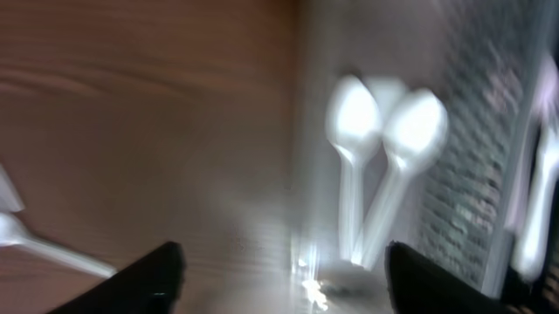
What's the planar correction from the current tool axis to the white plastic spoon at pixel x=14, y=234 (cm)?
left: 26.0, then down: 11.6
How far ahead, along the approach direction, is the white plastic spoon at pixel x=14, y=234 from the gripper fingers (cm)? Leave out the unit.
14.2
